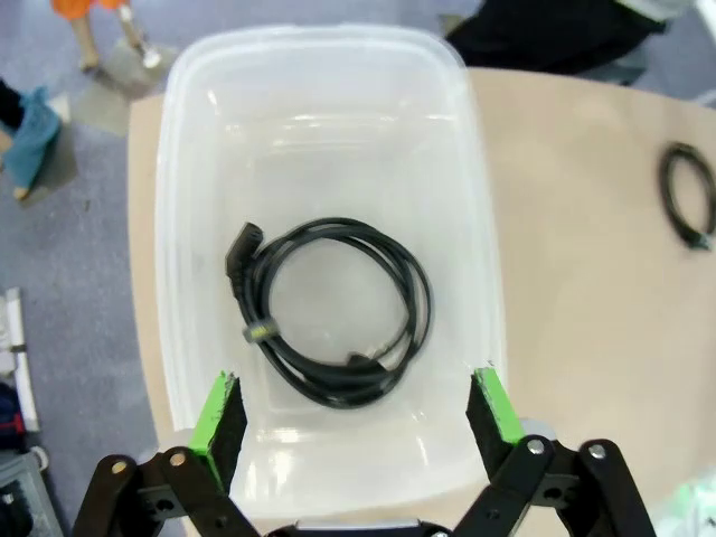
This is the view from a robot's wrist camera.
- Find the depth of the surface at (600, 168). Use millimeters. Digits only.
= 410
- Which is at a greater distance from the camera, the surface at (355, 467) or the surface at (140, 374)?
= surface at (140, 374)
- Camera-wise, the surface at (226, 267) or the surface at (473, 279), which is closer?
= surface at (473, 279)
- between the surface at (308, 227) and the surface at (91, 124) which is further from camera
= surface at (91, 124)
